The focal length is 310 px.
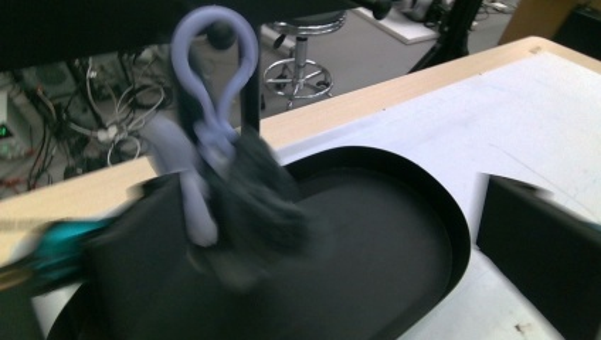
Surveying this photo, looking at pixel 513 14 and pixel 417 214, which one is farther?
pixel 513 14

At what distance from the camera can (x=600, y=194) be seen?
318 millimetres

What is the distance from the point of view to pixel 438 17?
209.1cm

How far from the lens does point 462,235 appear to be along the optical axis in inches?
9.72

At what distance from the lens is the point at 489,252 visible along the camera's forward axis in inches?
3.43

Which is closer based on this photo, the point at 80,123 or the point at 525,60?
the point at 525,60

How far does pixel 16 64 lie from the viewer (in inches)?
3.90

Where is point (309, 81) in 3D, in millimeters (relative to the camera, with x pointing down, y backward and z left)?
(-423, -1475, -44)

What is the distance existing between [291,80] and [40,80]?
0.93 meters

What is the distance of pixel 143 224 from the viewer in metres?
0.07

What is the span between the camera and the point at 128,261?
6.2 cm

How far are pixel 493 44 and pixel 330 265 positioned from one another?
239.8 centimetres

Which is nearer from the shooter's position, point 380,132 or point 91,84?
point 380,132

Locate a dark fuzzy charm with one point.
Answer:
(255,197)

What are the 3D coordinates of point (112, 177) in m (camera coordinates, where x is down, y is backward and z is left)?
(0.008, -0.314, 0.193)

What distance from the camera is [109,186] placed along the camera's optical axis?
1.003ft

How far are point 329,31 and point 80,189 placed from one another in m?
0.97

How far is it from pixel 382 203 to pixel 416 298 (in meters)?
0.09
